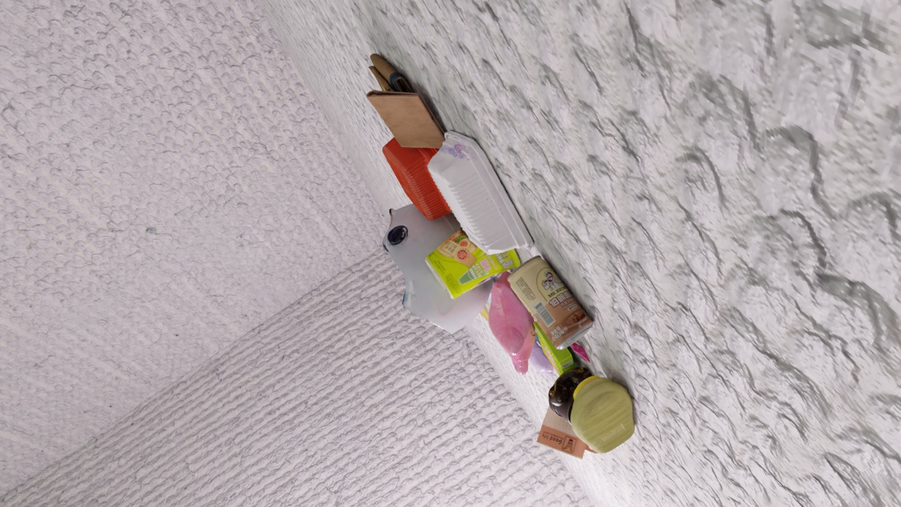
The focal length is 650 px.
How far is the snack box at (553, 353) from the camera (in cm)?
111.1
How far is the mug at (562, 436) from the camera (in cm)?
113.8
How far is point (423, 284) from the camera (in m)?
1.098
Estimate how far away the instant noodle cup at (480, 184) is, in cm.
87.8
